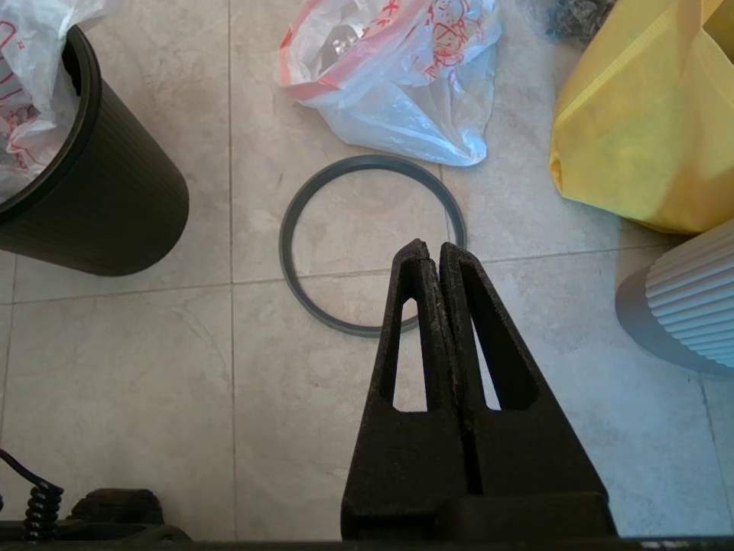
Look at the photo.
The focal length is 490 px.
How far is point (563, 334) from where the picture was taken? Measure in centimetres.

About 63.6 centimetres.

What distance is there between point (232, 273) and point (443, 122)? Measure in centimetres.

Just about 35.5 centimetres.

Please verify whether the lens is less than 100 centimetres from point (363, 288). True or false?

True.

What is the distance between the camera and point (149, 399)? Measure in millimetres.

About 664 millimetres from the camera.

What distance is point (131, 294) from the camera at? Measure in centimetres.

It's about 69.7 centimetres away.

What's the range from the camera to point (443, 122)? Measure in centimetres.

65.3 centimetres, roughly.

